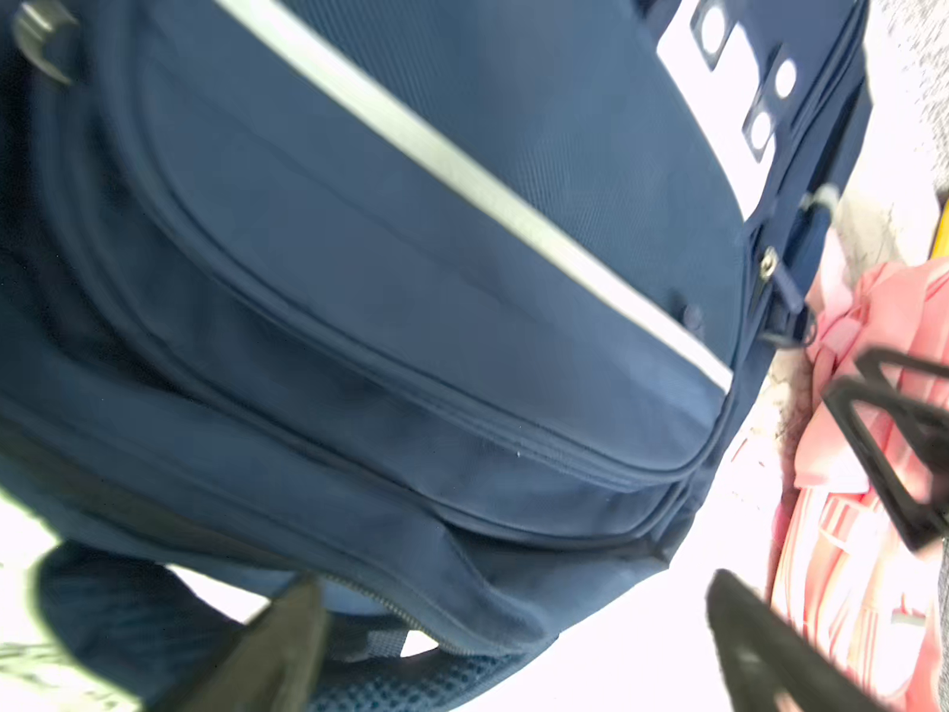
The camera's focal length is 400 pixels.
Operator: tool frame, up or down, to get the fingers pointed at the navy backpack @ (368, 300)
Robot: up
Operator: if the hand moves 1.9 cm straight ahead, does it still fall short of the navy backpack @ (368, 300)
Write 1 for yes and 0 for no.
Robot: 1
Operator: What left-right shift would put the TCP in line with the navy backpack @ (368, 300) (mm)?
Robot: 34 to the left
